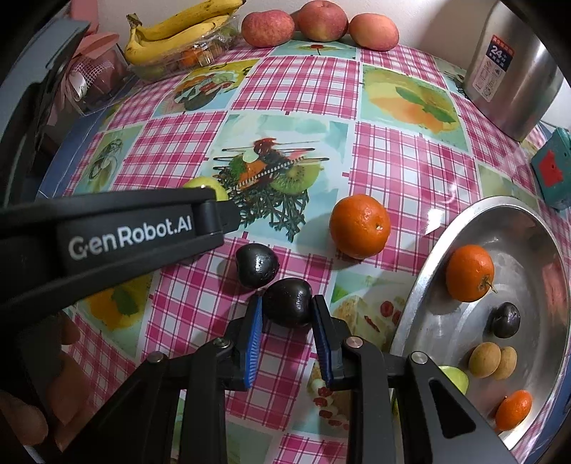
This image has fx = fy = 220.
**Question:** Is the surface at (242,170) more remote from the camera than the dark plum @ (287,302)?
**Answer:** Yes

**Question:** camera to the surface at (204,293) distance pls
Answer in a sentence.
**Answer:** I'd estimate 14.0 centimetres.

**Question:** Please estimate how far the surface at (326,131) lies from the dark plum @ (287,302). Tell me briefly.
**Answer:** approx 13.7 centimetres

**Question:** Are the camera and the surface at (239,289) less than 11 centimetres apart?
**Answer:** No

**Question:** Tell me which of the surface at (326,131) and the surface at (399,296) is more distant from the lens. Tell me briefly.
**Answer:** The surface at (326,131), I'd say.

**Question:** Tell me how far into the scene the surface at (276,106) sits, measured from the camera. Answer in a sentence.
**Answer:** It's about 17.6 centimetres away.

